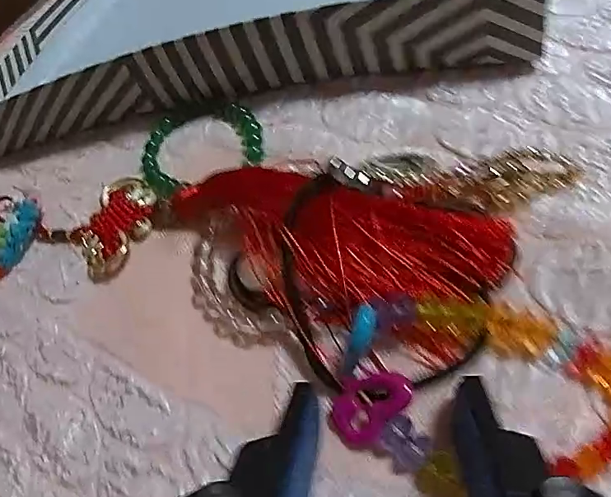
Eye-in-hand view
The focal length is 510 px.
<question>Work out how far the surface at 534,195 is from the camera's viewpoint. Reply in plain English.</question>
<answer>It's about 14.8 cm away.</answer>
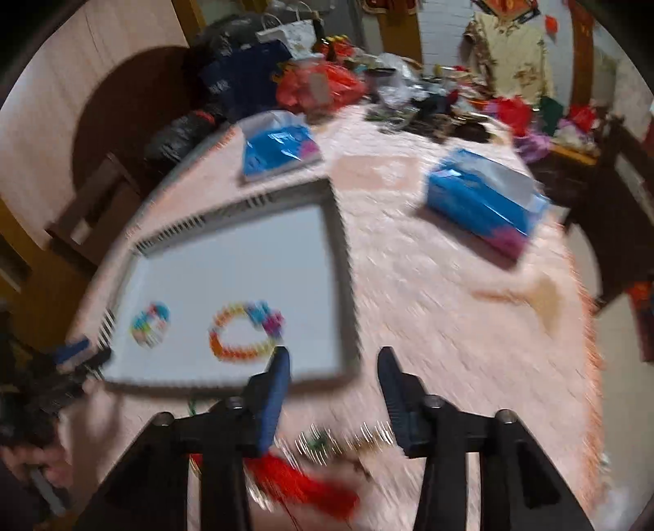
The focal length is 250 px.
<question>Work out how far the surface at 210,177 is from the camera's viewpoint. Reply in plain English.</question>
<answer>It's about 44.7 cm away.</answer>
